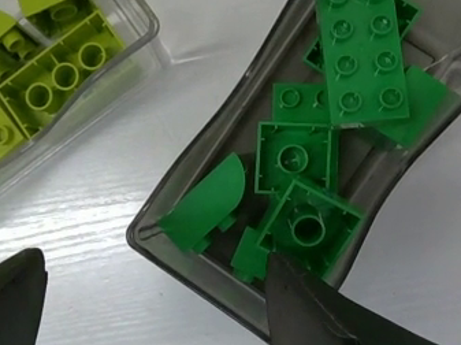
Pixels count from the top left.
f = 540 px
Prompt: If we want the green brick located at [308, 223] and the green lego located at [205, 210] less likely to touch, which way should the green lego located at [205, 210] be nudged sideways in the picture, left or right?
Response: left

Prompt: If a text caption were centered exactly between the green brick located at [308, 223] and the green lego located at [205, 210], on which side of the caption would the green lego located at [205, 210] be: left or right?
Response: left

